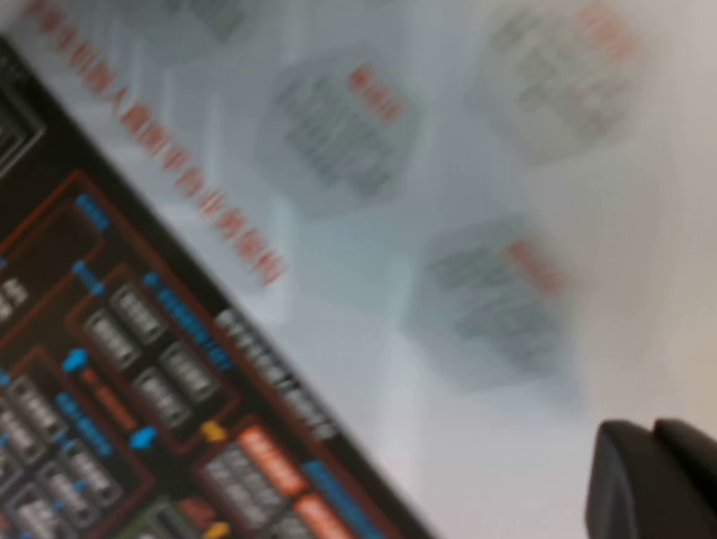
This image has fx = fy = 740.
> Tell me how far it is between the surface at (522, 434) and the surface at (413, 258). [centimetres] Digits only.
4.2
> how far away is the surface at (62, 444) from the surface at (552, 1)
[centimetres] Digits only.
13.9
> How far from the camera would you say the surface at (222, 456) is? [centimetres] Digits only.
15.6
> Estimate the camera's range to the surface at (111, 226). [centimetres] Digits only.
16.3
